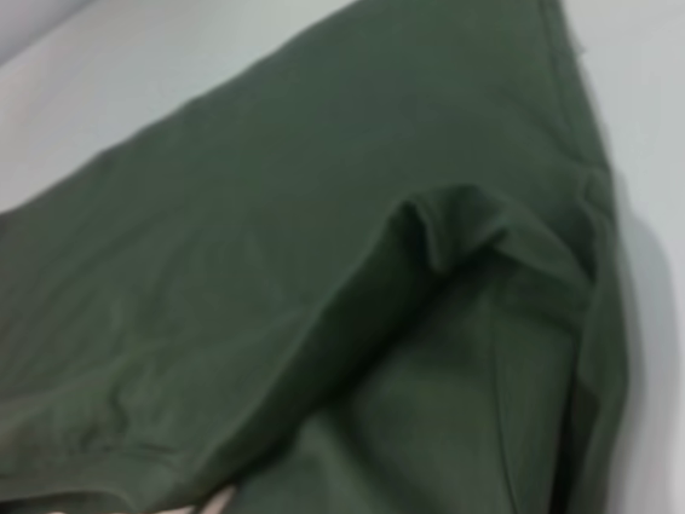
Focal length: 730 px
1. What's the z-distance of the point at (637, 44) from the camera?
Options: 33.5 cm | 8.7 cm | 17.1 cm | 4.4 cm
33.5 cm
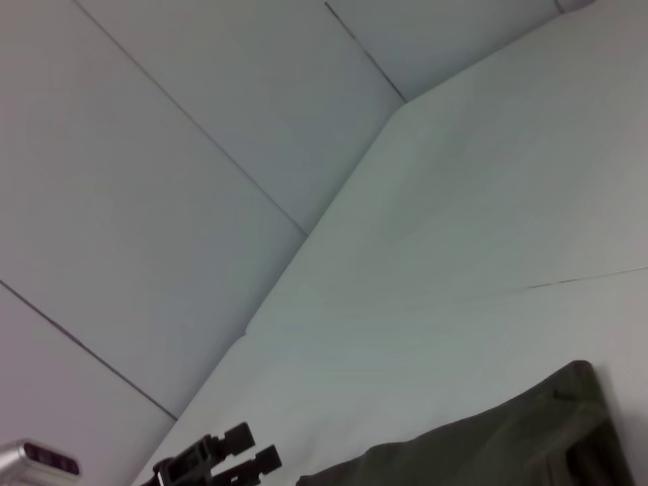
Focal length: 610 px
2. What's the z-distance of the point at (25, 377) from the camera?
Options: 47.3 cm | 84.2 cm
84.2 cm
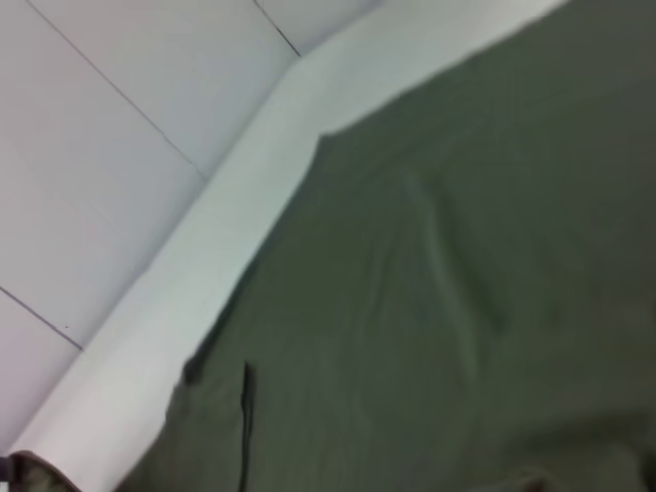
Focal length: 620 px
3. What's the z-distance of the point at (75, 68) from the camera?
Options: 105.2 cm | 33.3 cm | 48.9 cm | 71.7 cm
105.2 cm
